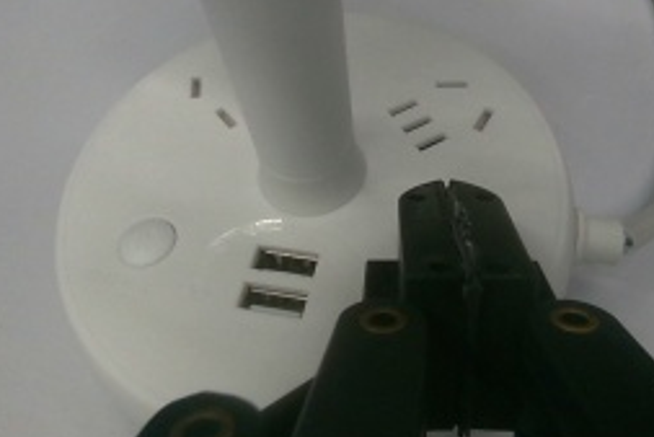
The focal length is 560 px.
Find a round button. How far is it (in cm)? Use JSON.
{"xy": [148, 244], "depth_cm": 11.9}
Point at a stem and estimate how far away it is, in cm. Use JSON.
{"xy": [270, 37], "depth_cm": 8.6}
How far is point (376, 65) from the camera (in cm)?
14.6
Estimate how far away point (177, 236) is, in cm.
12.0
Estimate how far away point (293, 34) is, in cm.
8.6
